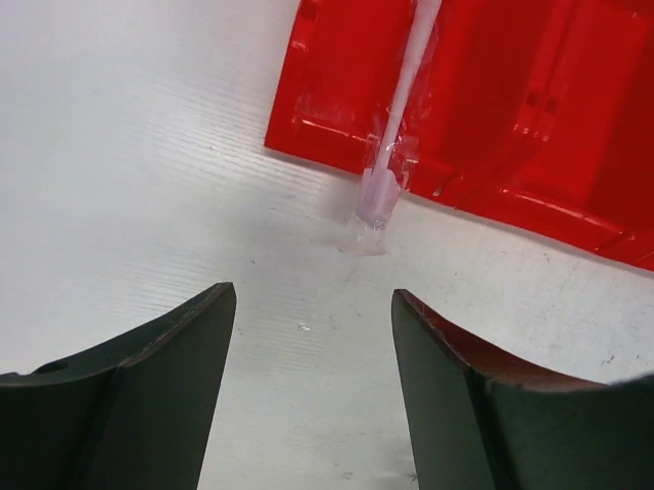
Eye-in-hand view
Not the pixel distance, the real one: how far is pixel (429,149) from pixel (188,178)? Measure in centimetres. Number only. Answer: 15.2
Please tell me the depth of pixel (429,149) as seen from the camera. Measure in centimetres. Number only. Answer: 25.6
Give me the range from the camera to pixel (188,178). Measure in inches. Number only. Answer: 9.6
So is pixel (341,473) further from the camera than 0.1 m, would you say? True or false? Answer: True.
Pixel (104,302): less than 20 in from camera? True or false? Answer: True.
